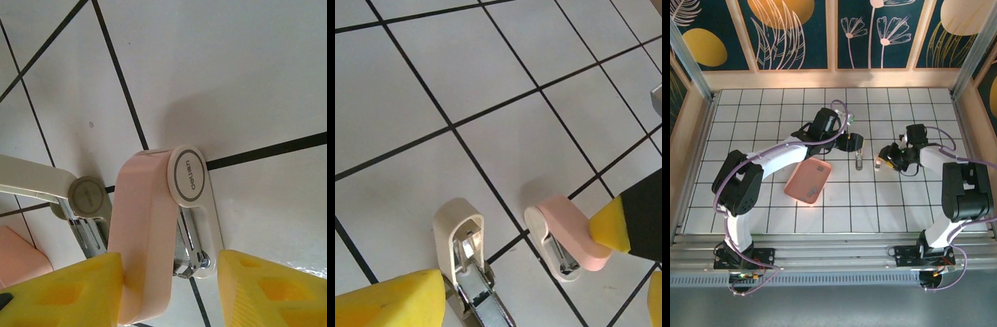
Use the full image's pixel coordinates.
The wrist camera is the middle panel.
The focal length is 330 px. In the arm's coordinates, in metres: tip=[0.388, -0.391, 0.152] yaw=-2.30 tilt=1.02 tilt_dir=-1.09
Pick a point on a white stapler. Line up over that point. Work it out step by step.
White stapler: pixel (463, 253)
Going straight down, the gripper lands at: (434, 308)
Gap right in the image: about 0.000 m
Gap up in the image: about 0.025 m
Image right, in the arm's axes = (cos(yaw), sin(yaw)) = (cos(-2.30), sin(-2.30)) = (-0.666, -0.746)
Image up, in the arm's axes = (-sin(yaw), cos(yaw)) = (0.746, -0.666)
Move = gap right * image right + gap up * image up = 0.000 * (-0.666, -0.746) + 0.025 * (0.746, -0.666) = (0.019, -0.017) m
New position = tip + move = (0.388, -0.391) + (0.019, -0.017) = (0.407, -0.408) m
Length of the move = sqrt(0.019^2 + (-0.017)^2) = 0.025 m
Lined up to begin with (within 0.02 m)? 0.025 >= 0.02, so no
